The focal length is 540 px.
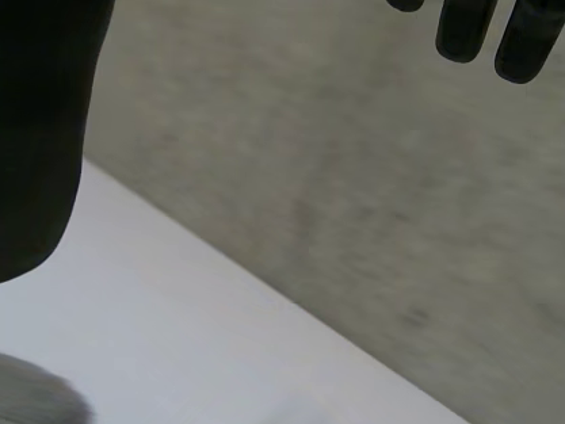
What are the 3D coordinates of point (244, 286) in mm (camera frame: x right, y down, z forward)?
(-47, 93, 680)

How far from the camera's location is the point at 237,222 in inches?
28.59

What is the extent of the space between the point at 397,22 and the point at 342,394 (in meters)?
0.427

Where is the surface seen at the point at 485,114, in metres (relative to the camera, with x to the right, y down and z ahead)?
(0.226, -0.109, 0.581)

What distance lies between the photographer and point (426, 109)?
0.609m

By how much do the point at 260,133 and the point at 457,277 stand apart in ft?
1.001

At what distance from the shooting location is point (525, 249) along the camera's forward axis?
574 millimetres

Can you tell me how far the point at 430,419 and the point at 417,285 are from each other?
14.8 centimetres

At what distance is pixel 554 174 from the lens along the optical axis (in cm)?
55.5

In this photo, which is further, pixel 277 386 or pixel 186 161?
pixel 186 161

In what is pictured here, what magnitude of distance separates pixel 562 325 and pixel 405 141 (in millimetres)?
264

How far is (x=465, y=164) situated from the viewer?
23.41 inches

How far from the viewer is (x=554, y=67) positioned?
1.787 ft

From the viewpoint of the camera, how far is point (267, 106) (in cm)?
69.7

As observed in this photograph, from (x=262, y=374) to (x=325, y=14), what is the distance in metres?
0.431

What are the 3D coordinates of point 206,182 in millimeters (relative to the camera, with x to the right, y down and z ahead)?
(-104, -42, 743)

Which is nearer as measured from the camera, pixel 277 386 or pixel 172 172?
pixel 277 386

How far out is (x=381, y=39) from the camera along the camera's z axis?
24.69 inches

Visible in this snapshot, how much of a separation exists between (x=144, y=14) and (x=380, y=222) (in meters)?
0.456

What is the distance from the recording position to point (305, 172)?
26.78 inches
